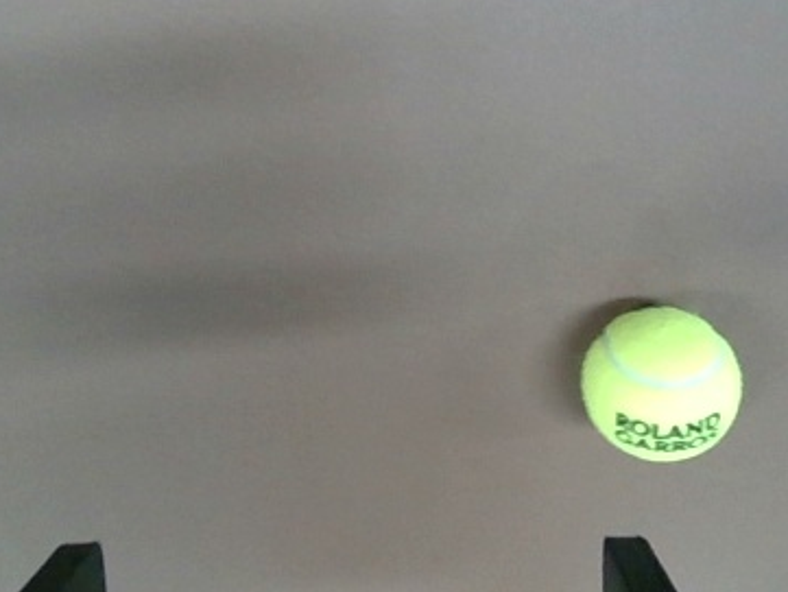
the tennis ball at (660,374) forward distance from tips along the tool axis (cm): 20.0
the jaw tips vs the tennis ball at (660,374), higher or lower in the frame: lower
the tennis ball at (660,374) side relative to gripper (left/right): right
